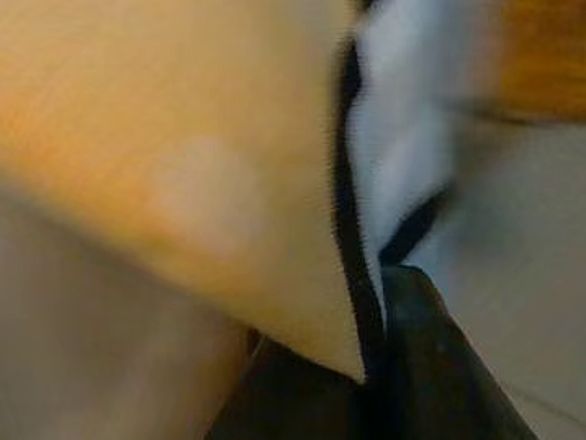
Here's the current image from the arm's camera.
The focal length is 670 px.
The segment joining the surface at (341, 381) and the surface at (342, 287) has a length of one centimetre.
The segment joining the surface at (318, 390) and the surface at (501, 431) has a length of two centimetres.
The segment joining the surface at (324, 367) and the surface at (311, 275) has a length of one centimetre.
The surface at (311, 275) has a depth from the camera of six centimetres.
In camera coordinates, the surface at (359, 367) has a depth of seven centimetres.
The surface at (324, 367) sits seven centimetres from the camera.
